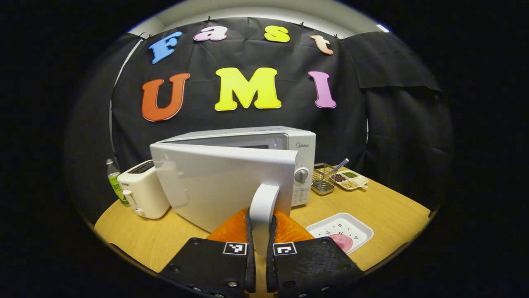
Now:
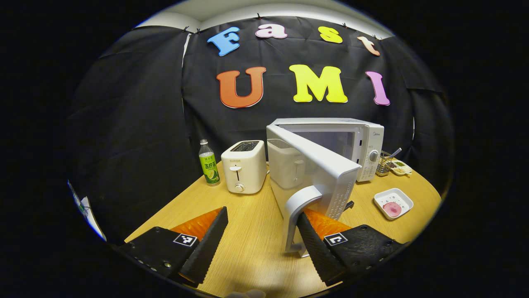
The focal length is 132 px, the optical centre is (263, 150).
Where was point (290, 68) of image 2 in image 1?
[217, 72]
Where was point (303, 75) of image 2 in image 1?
[229, 79]
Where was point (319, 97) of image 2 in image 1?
[246, 104]
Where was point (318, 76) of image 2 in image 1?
[248, 79]
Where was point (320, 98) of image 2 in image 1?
[246, 105]
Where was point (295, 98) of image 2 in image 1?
[216, 107]
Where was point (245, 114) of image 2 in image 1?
[163, 128]
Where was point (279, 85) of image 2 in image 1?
[202, 92]
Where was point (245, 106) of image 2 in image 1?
[163, 119]
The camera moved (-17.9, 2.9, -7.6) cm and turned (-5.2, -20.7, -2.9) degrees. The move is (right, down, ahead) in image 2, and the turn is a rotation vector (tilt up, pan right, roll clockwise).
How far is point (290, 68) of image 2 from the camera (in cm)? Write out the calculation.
Match in image 1: (217, 72)
Lens distortion: too large to triangulate
Depth by eye ≈ 62.7 cm
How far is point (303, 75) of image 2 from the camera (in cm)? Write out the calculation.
Match in image 1: (229, 79)
Lens distortion: too large to triangulate
Depth by eye ≈ 63.3 cm
